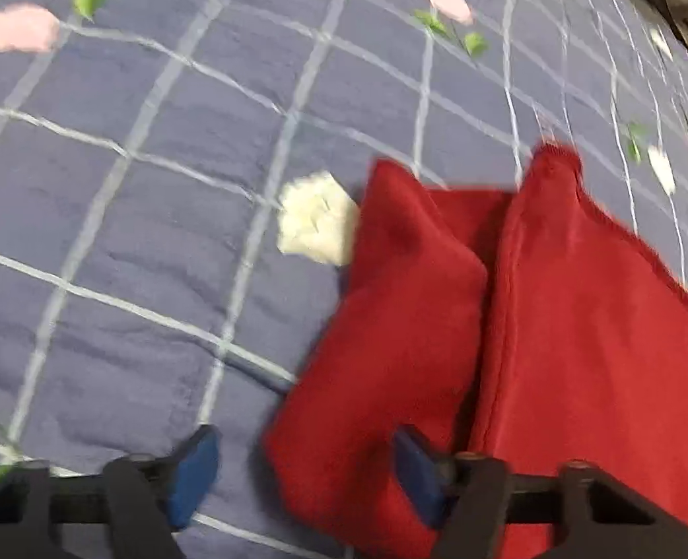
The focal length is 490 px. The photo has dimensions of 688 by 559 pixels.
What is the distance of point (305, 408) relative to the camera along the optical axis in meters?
0.171

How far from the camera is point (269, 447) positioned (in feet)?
0.552

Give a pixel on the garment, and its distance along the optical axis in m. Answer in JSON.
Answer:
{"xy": [568, 356], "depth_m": 0.238}

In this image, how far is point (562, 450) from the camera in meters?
0.217

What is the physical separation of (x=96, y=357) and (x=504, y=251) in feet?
0.577

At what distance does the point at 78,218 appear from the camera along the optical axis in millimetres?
181

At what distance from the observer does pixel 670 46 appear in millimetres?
590

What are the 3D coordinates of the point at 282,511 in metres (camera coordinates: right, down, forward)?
(-0.023, 0.089, 0.174)

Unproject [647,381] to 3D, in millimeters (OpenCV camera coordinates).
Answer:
(198, 61, 269)

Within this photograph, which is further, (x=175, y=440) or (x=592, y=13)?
(x=592, y=13)

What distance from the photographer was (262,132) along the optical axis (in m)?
0.232

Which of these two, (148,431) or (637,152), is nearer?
(148,431)

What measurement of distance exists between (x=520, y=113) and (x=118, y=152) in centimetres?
27.3

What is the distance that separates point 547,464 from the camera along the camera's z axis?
0.697ft

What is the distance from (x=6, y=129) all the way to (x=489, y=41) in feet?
1.133

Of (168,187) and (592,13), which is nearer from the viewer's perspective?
(168,187)

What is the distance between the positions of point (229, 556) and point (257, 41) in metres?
0.261

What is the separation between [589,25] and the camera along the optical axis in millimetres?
446
